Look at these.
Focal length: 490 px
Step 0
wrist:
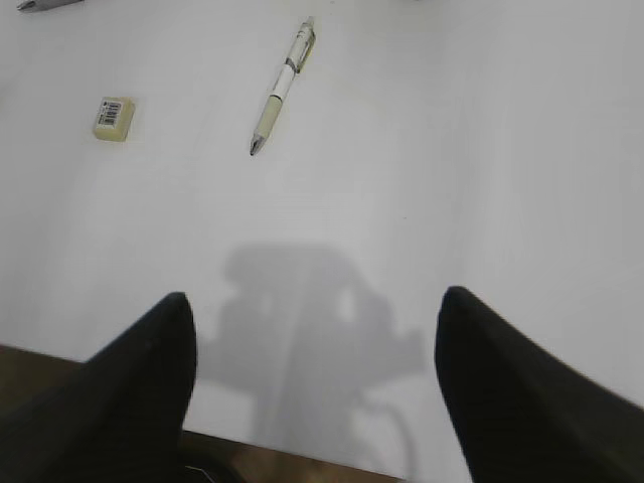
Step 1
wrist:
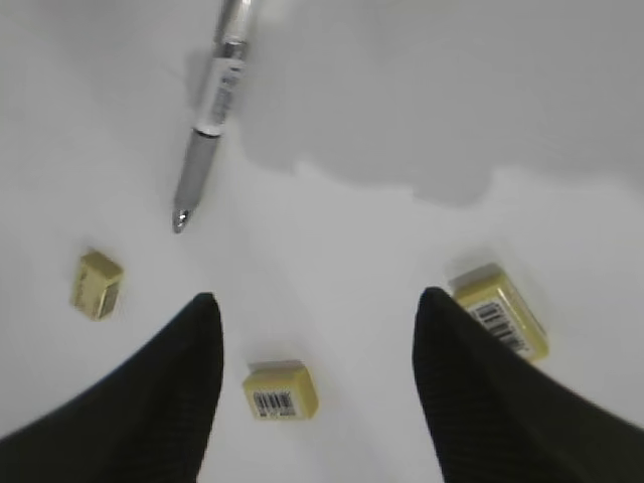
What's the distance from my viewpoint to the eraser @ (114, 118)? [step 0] roughly 36.7 centimetres
